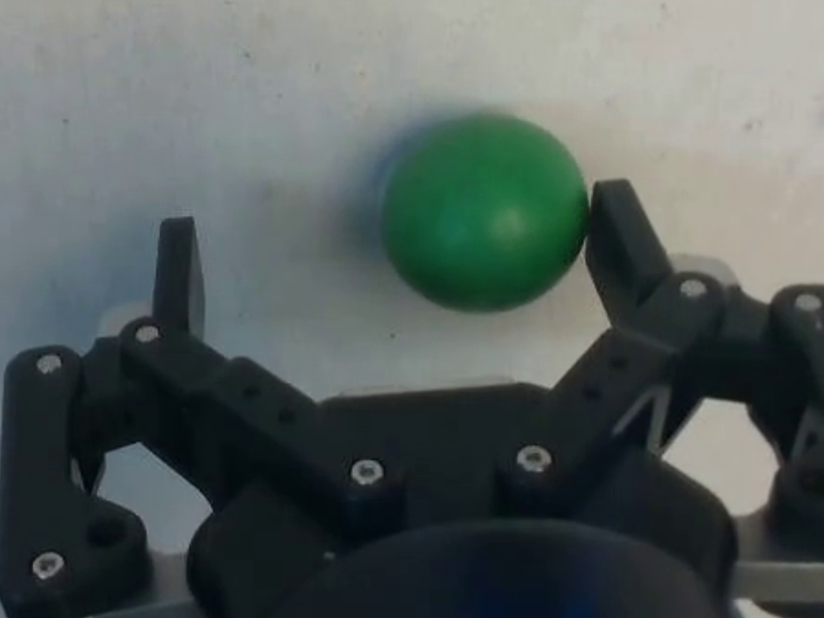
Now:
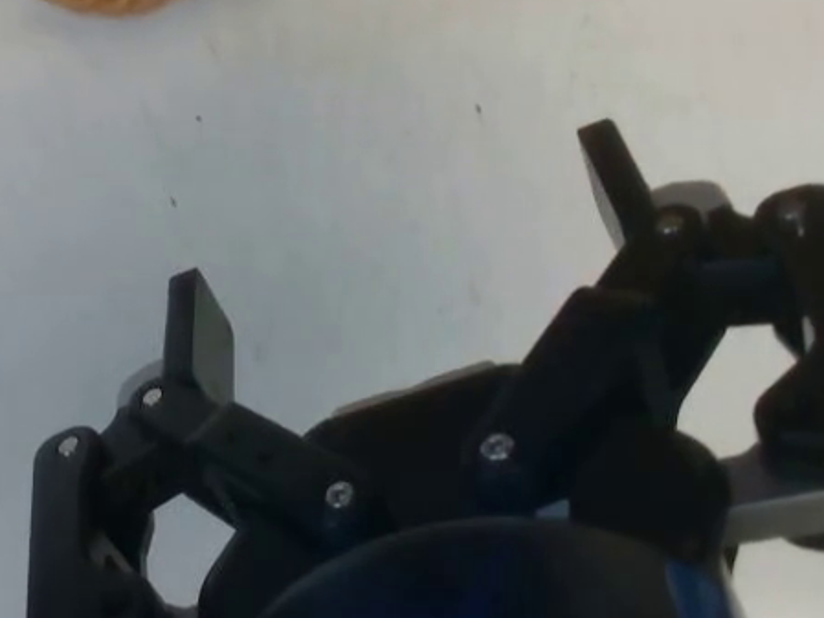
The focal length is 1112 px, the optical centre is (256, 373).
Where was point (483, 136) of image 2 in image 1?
out of view
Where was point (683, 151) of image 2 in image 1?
out of view
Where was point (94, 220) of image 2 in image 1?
out of view
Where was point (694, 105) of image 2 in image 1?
out of view
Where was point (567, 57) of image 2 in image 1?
out of view
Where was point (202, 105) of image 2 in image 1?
out of view
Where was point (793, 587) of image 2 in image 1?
out of view
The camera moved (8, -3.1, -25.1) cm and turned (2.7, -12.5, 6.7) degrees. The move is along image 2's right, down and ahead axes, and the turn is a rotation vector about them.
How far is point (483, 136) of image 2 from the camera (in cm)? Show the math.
In image 1: out of view, so can't triangulate
Depth ≈ 42.6 cm
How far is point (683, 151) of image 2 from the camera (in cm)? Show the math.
In image 1: out of view, so can't triangulate
Depth ≈ 42.3 cm
